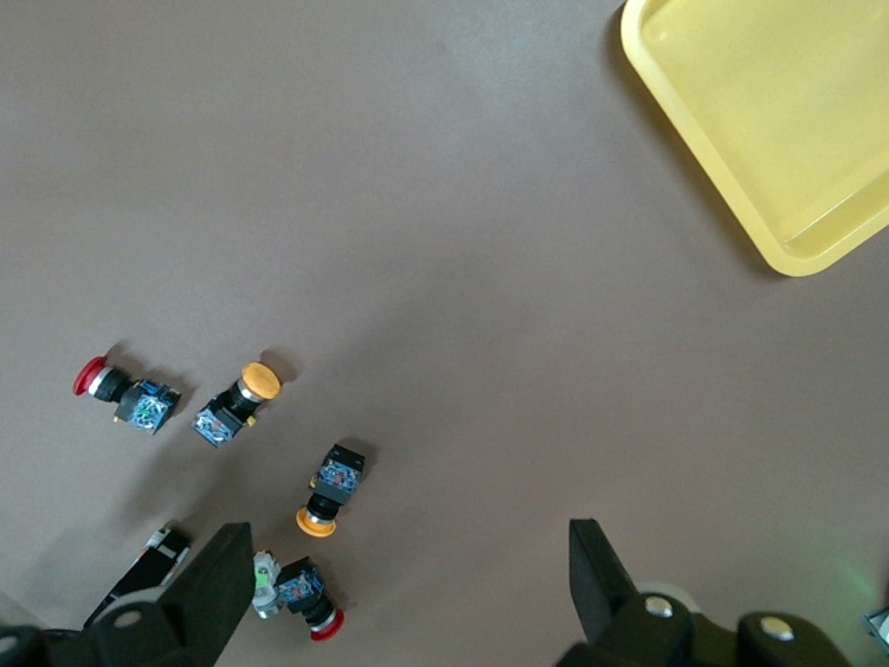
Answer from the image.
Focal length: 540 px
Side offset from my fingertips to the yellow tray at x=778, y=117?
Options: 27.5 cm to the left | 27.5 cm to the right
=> 27.5 cm to the right
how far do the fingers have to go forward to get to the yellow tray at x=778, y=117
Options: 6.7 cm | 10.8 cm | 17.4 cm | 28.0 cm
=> 28.0 cm
